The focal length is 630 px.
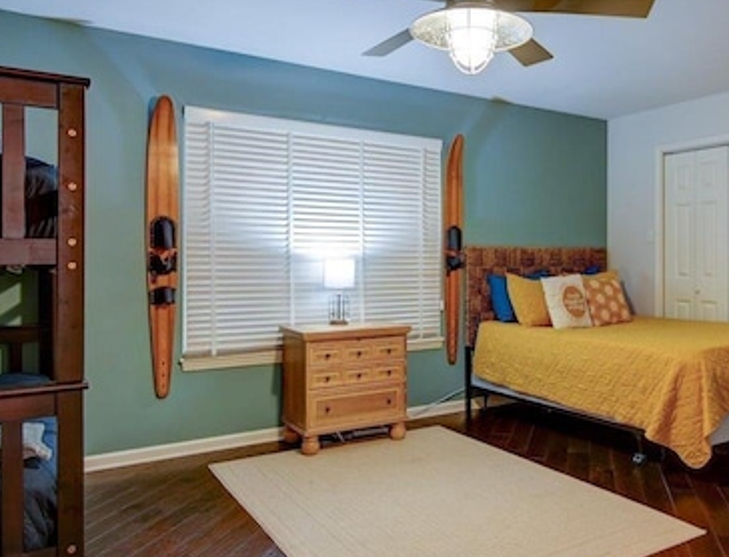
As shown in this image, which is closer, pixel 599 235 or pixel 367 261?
pixel 367 261

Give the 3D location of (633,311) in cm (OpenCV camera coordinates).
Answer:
(243, 30, 537)

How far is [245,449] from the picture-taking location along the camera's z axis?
4162mm

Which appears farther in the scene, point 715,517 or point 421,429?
point 421,429

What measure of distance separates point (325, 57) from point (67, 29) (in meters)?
1.41

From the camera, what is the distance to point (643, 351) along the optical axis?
10.9ft

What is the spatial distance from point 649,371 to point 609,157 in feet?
9.76

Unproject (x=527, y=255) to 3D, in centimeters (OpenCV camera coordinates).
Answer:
(138, -19, 515)

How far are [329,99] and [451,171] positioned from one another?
1067 millimetres

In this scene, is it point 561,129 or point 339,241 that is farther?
point 561,129

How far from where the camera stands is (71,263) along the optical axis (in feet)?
6.43

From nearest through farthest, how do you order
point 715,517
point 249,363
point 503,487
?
point 715,517
point 503,487
point 249,363

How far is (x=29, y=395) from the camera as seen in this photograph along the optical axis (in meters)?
1.93

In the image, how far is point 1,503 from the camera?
191 cm

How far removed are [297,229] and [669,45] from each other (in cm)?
263

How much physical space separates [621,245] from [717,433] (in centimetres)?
265

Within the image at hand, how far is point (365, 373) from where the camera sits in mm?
4085

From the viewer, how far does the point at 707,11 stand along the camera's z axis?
2995 millimetres

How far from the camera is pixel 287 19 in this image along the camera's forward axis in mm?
3488

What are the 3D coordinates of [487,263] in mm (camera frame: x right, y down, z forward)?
(1004, -121, 4971)

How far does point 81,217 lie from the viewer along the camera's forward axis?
1.96 metres

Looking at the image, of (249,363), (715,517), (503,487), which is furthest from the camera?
(249,363)

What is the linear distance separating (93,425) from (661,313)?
427cm
